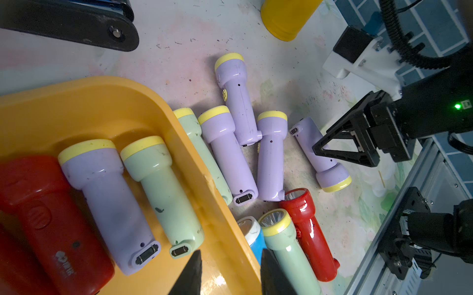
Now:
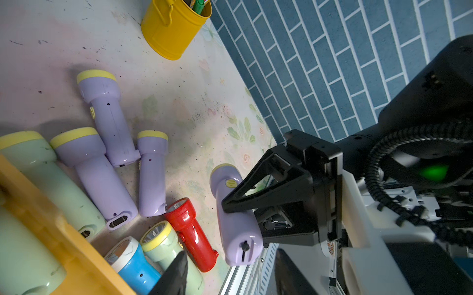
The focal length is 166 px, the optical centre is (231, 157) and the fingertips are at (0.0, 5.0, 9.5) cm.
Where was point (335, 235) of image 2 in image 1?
out of view
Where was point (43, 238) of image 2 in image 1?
[190, 200]
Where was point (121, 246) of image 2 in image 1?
[245, 224]
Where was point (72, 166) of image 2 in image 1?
[210, 141]
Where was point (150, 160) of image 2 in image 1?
[271, 142]
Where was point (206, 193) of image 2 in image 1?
[320, 188]
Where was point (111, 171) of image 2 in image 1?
[239, 149]
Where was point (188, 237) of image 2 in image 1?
[305, 233]
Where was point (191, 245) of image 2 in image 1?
[308, 244]
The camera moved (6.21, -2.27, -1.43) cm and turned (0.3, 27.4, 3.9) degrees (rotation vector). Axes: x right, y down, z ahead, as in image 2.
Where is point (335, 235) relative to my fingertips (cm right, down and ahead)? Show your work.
Match in image 1: out of view, so can't triangulate
Depth ≈ 15.8 cm
Right of the camera ≈ 10.0 cm
Down from the camera ≈ 7.0 cm
From the fingertips = (right, down, depth) − fingertips = (10.0, 7.0, 15.8) − (0.0, 5.0, 9.5) = (10.0, 2.0, 6.3) cm
If I closed now, would that point be between the fingertips? no
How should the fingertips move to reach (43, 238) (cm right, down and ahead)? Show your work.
Match in image 1: (190, 200)
Lens distortion: small
With the camera's turn undone = (190, 200) rotated by (-0.3, -27.4, -3.9) degrees = (90, 220)
Disparity in x = 90 − 43 = 47 px
Pixels from centre = 90 − 231 = -141 px
Depth = (focal length × move right − pixels from centre × move ahead) / disparity = (166 × 6.21 − (-141) × (-1.43)) / 47 = (1030.86 − 201.63) / 47 = 829.23 / 47 = 17.6 cm
Right of the camera ≈ -20.1 cm
Down from the camera ≈ 8.0 cm
From the fingertips = (right, down, depth) − fingertips = (-20.1, 8.0, 17.6) − (0.0, 5.0, 9.5) = (-20.1, 3.0, 8.1) cm
If I closed now, would that point be between the fingertips? no
